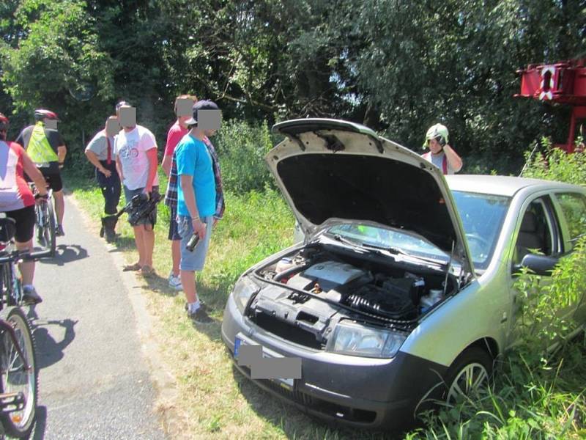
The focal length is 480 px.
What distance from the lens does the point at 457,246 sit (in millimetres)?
3125

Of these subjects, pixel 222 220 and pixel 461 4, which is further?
pixel 461 4

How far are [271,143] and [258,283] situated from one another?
799 centimetres

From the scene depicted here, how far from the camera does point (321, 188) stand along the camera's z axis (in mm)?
3947

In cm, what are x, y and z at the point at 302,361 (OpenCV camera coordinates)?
(5, 85, 287)

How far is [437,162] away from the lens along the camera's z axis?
5695mm

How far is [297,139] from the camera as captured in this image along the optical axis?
357 centimetres

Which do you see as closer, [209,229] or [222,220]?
[209,229]

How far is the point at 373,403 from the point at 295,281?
1.13 m

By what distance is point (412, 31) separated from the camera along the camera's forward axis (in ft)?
34.1

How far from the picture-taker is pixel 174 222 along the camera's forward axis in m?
5.14

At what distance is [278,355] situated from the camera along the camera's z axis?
117 inches

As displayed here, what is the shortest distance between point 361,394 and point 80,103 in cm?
1582

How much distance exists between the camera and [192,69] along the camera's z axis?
18.4 meters

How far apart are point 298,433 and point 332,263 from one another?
127 cm

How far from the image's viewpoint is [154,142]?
5.71m

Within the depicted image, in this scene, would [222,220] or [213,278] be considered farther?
[222,220]

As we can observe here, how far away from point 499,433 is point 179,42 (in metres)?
17.8

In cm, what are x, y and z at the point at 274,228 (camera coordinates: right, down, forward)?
(-29, 13, 758)

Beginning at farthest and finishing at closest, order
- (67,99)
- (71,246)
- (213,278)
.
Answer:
1. (67,99)
2. (71,246)
3. (213,278)

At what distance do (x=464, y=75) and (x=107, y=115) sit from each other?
453 inches

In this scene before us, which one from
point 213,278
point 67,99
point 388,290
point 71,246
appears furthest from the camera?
point 67,99

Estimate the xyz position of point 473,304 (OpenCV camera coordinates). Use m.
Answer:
(1.11, 0.52, 2.95)
